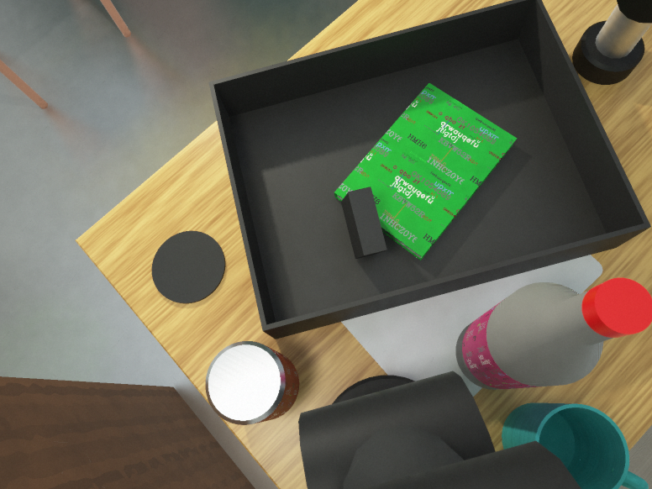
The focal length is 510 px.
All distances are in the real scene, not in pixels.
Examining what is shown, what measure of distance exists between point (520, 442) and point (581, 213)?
0.904ft

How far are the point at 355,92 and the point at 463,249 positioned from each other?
9.71 inches

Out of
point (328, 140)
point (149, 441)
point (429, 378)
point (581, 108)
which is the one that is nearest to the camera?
point (429, 378)

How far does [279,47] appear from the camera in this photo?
1.74 m

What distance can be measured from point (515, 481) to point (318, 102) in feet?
1.79

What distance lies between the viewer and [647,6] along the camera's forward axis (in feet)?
1.71

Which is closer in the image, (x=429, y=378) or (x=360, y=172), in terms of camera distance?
(x=429, y=378)

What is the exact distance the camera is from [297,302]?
58.8 centimetres

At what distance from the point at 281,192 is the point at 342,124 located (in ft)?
0.39

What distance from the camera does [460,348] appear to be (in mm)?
536

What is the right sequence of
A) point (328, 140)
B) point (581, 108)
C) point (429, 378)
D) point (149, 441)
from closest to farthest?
point (429, 378) → point (581, 108) → point (328, 140) → point (149, 441)

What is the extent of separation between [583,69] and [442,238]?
0.28m

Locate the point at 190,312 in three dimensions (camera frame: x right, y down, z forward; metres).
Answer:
(-0.159, 0.079, 0.597)

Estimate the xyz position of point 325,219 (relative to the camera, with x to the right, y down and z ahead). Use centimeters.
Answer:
(-0.1, -3.0, 61.5)

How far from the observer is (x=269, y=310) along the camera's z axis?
21.94 inches

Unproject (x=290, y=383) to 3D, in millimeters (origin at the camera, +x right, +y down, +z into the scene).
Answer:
(-35, 134, 493)

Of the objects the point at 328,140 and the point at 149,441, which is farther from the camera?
the point at 149,441

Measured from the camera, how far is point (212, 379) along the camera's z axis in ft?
1.52

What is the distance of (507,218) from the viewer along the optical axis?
59.8cm

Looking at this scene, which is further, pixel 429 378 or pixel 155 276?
pixel 155 276

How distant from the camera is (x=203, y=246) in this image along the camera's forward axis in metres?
0.61

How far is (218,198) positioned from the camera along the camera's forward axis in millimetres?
636

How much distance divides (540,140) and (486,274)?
0.676 feet
